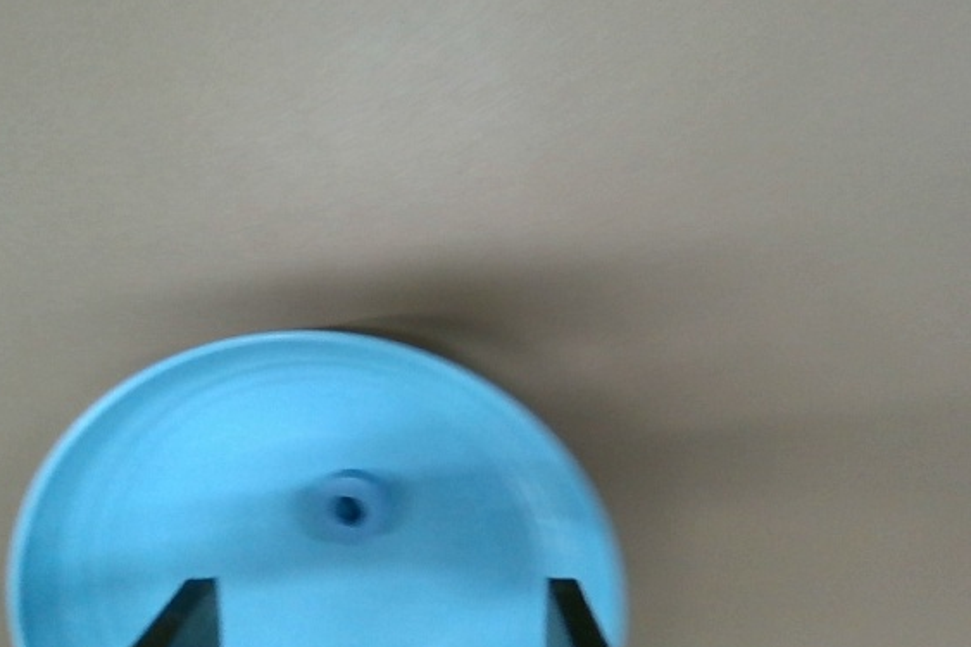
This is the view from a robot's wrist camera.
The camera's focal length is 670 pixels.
Give the two-axis move, ignoring depth, that centers the gripper on the blue plate at <128, 480>. (Unit: mm) No need to be exact. Leave out the unit. Use signs: + is right and down.
-87, -14
would 20mm of forward travel leave the gripper short of the blue plate at <128, 480>
True or false?
True.
